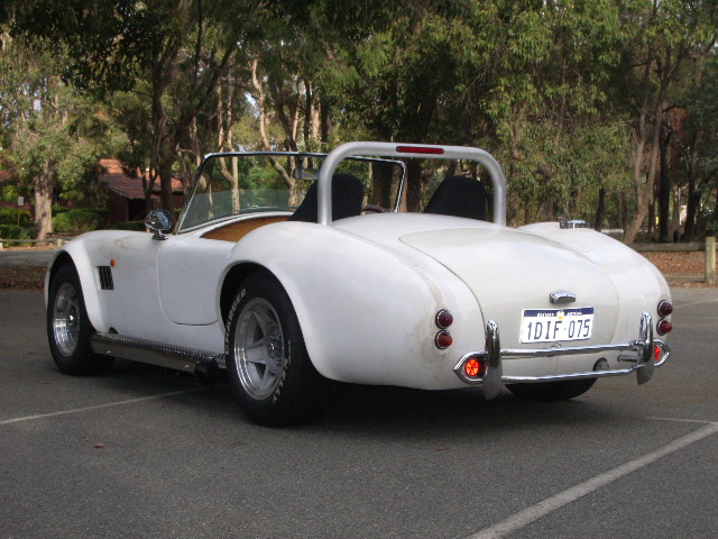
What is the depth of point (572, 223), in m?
5.790
